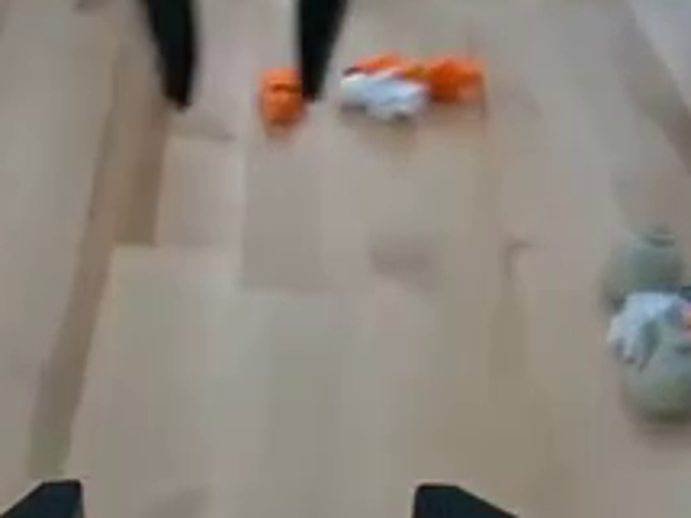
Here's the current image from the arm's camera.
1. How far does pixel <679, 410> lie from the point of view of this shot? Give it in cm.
30.5
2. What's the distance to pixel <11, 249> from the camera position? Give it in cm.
34.2
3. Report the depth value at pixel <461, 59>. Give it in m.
0.479
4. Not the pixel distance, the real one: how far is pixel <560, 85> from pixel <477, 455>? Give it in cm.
22.2
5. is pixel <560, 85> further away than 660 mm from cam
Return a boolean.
false
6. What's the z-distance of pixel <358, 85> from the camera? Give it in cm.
43.0
